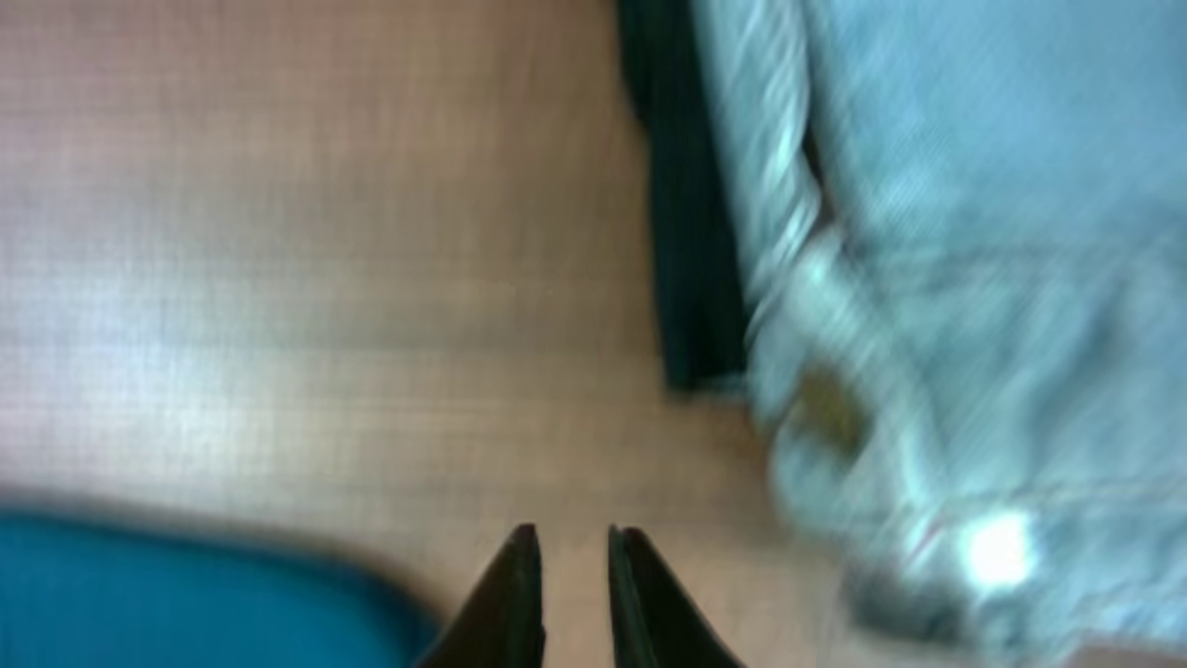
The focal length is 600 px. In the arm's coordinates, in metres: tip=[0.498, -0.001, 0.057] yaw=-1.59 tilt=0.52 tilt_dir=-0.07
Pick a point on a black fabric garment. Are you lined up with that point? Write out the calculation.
Black fabric garment: at (698, 290)
Where the gripper would land: (582, 485)
Gap right in the picture ≈ 0.027 m
Gap up in the picture ≈ 0.050 m
Picture right, in the arm's axes = (cos(yaw), sin(yaw)) = (cos(-1.59), sin(-1.59)) = (-0.019, -1.000)
Picture up, in the arm's axes = (-sin(yaw), cos(yaw)) = (1.000, -0.019)
Move = gap right × picture right + gap up × picture up = 0.027 × (-0.019, -1.000) + 0.050 × (1.000, -0.019) = (0.049, -0.028) m
Goal = tip + move = (0.498, -0.001) + (0.049, -0.028) = (0.547, -0.029) m
Distance to move = √(0.049² + (-0.028)²) = 0.056 m
Lined up (within 0.02 m)? 0.056 ≥ 0.02, so no
